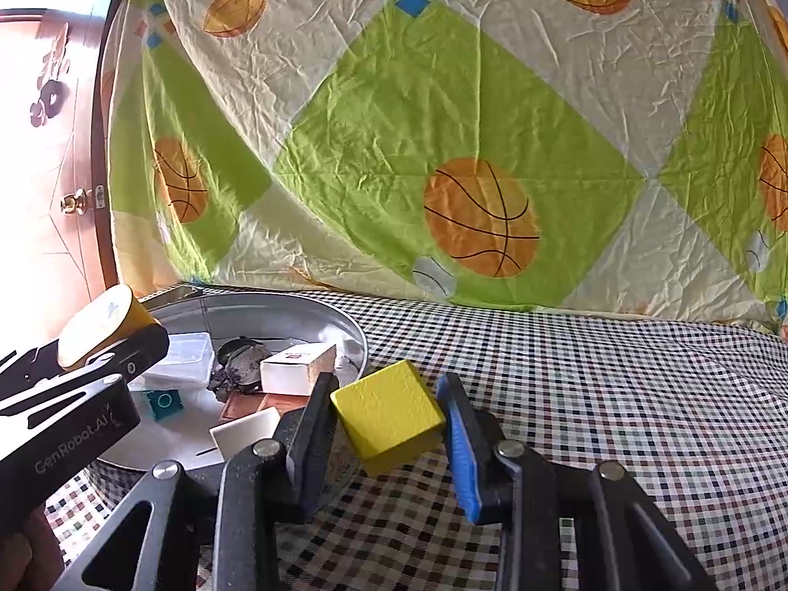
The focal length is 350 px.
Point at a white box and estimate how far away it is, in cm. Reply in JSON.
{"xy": [289, 371], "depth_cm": 24.6}
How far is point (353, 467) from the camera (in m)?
0.205
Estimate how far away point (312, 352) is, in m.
0.279
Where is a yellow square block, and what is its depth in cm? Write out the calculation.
Position in the image: (392, 420)
Edges: (348, 437), (433, 397)
Apparent span = √((433 − 348)² + (437 − 397)²) = 94 px
Real span ≈ 2.8 cm
Depth = focal length × real span / apparent span = 350 × 2.8 / 94 = 10.4 cm
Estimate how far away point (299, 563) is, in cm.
13.8
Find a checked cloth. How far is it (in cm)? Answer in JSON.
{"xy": [426, 574], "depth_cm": 13.4}
